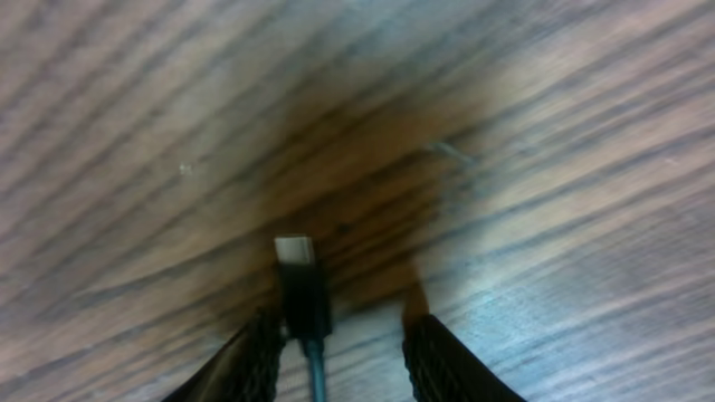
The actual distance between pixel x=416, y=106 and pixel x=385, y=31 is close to 1.7 cm.
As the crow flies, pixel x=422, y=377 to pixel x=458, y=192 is 4.6 cm.
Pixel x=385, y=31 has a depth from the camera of 7.7 cm.
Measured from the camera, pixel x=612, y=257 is 9.0 cm away.
